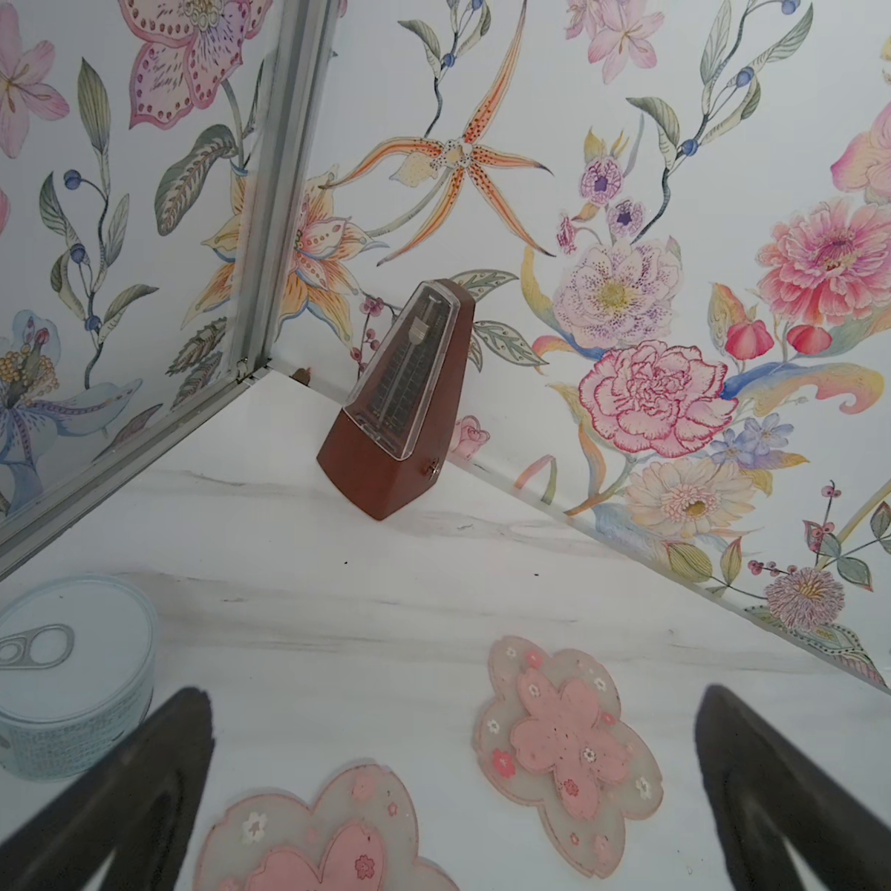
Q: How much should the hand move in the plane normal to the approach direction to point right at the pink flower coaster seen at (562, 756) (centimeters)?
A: right 8.3 cm, down 27.8 cm
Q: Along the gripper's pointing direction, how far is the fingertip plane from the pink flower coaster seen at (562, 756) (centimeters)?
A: 16.9 cm
